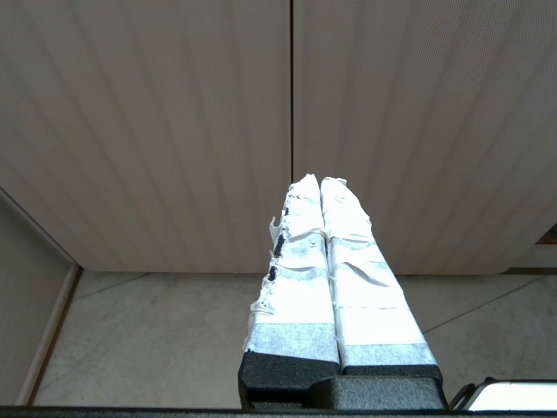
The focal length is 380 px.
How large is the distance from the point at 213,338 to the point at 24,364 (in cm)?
32.6

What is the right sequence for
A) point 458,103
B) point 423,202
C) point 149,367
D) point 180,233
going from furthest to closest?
point 149,367
point 180,233
point 423,202
point 458,103

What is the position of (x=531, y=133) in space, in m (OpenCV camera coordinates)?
(0.294, -0.088, 0.433)

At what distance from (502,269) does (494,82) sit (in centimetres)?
47.5

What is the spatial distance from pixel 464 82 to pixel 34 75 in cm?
43.6

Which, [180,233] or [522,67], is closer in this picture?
[522,67]

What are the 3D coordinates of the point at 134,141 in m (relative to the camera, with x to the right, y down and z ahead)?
(-0.174, -0.081, 0.465)

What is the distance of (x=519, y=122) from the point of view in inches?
16.57

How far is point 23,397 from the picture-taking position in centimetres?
65.7

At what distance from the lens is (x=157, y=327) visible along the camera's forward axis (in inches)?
29.50

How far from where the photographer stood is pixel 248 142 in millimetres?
461

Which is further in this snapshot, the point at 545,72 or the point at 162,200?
the point at 162,200

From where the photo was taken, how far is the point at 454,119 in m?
0.422

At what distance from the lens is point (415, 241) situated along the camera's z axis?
646mm

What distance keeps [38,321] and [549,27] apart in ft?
2.808

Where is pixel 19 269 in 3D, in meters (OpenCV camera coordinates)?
(-0.442, 0.103, 0.653)

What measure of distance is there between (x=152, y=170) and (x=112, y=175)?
58 mm

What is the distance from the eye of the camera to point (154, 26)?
1.125 feet

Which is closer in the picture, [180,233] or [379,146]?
[379,146]

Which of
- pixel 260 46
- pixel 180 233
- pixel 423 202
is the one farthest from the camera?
pixel 180 233

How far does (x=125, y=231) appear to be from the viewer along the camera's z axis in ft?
2.104

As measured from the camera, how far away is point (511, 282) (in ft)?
2.566

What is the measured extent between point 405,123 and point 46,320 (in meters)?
0.721
